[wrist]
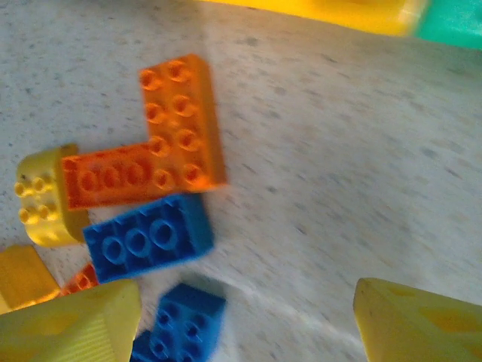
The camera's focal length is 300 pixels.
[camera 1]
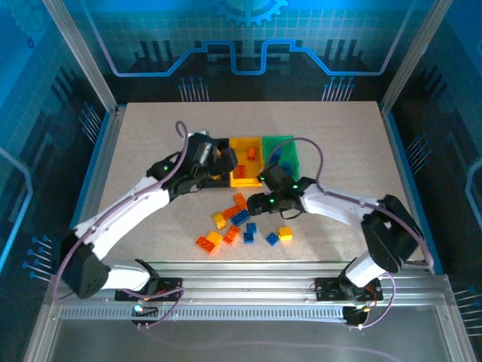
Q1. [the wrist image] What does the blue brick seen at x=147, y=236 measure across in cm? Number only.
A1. 3.2

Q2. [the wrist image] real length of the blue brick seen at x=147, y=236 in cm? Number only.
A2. 6.7

